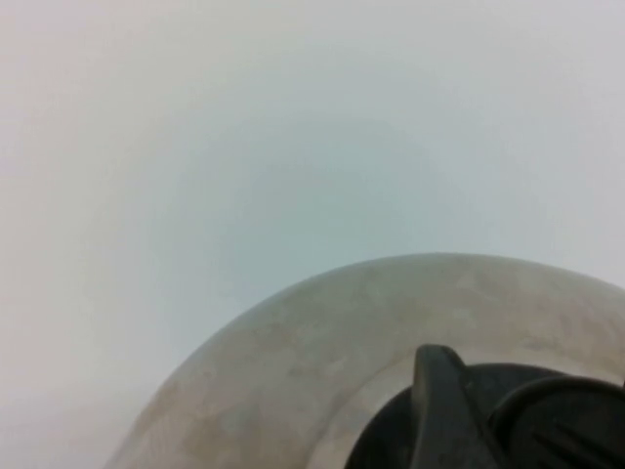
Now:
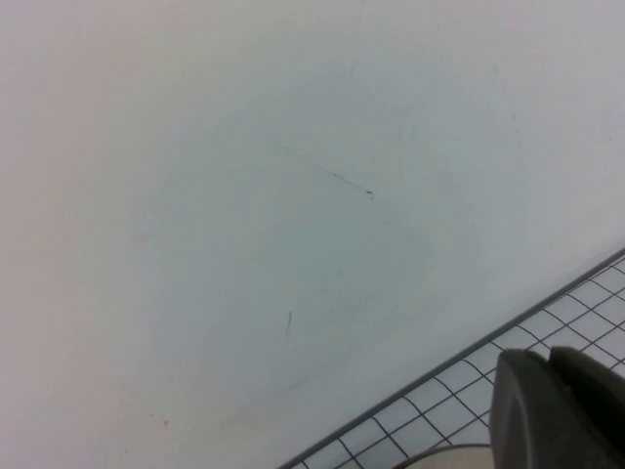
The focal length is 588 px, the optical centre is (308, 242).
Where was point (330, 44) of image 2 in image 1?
out of view
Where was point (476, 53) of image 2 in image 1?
out of view
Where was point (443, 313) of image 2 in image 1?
out of view
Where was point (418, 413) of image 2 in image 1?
out of view
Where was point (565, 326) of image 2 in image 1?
out of view
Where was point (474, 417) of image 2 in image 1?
out of view
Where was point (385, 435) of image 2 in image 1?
out of view
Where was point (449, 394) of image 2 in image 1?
out of view
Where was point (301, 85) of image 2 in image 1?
out of view
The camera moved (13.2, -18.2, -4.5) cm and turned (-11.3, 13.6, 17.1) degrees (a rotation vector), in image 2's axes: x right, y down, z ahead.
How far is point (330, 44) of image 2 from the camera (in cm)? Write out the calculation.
Match in image 1: out of view, so can't triangulate
Depth by eye ≈ 40.4 cm
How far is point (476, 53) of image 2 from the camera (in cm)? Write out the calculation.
Match in image 1: out of view, so can't triangulate
Depth by eye ≈ 48.5 cm
